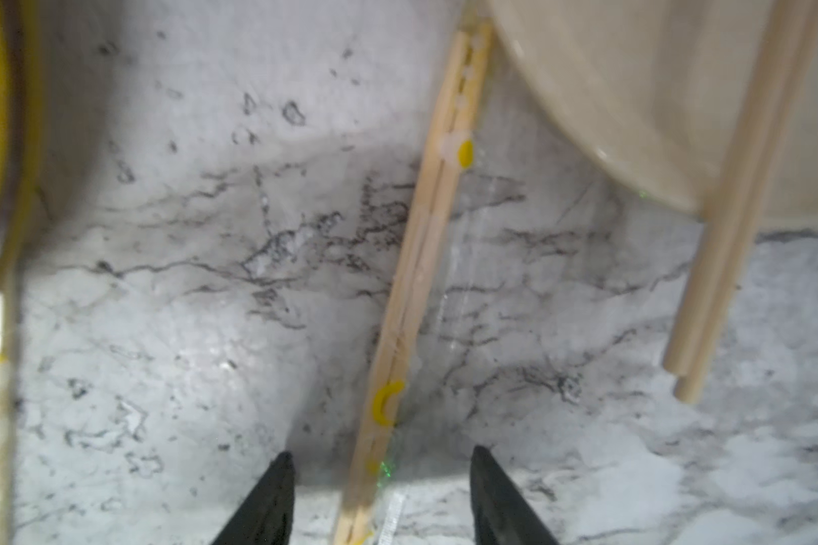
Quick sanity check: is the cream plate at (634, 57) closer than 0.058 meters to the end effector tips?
No
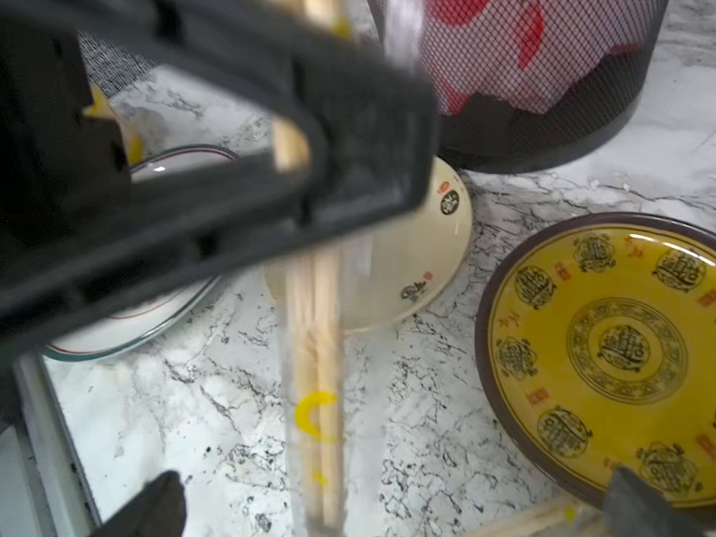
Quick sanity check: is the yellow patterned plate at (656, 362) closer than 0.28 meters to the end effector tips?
Yes
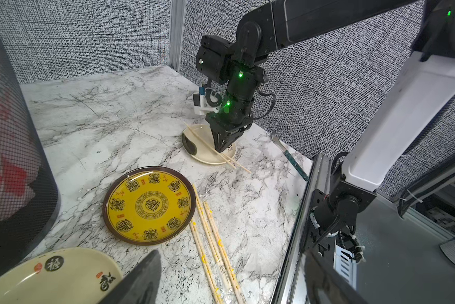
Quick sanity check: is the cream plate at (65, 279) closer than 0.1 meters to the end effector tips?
No
